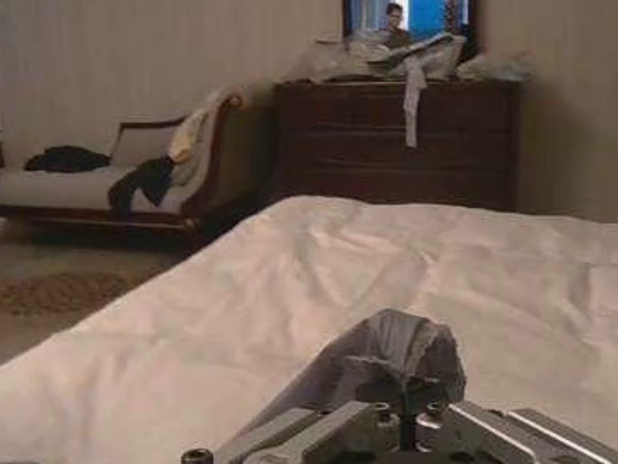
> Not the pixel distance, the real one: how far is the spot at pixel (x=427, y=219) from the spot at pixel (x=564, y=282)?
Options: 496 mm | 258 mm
496 mm
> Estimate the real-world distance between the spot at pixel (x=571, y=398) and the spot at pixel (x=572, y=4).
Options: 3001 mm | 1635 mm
3001 mm
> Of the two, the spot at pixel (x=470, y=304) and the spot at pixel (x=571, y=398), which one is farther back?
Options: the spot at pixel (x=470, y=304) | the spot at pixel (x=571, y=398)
the spot at pixel (x=470, y=304)
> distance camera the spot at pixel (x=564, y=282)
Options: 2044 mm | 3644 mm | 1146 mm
1146 mm
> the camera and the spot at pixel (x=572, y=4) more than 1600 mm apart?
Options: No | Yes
Yes
